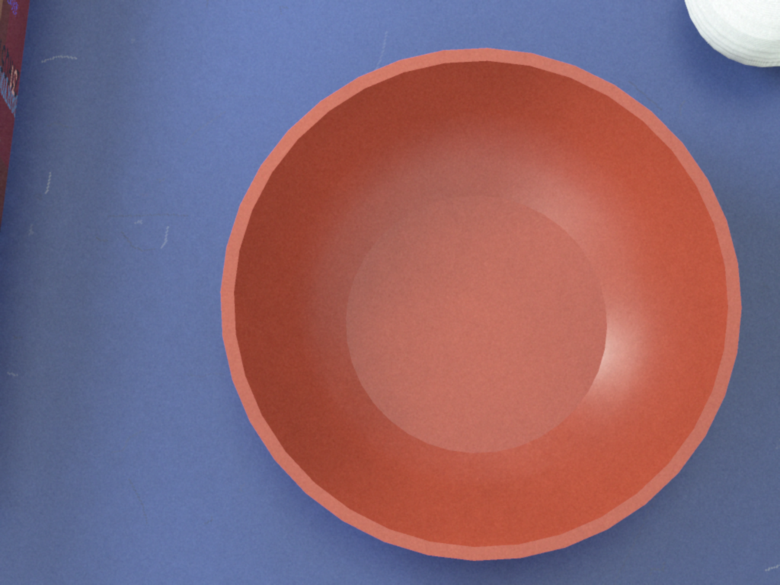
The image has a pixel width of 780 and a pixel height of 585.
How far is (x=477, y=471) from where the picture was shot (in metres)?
0.610

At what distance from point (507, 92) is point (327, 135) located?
44 millimetres

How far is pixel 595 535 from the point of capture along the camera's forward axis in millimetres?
615

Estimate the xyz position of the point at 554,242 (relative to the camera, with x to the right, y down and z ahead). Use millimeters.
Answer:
(39, -12, 624)

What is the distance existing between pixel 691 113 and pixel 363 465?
0.119 metres

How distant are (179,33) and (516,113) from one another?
0.087 metres

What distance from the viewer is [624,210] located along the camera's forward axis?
615 millimetres

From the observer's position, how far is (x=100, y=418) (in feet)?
2.034

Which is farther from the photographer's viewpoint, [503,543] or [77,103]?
[77,103]

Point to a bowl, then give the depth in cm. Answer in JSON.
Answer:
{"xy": [481, 304], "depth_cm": 62.1}

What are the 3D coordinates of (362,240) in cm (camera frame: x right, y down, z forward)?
(-0.6, -1.2, 62.2)

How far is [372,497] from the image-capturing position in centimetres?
59.4

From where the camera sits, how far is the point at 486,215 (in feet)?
2.050

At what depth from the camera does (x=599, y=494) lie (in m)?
0.593

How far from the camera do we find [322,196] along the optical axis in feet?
2.010

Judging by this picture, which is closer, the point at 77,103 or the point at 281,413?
the point at 281,413

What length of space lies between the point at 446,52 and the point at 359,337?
0.072 m
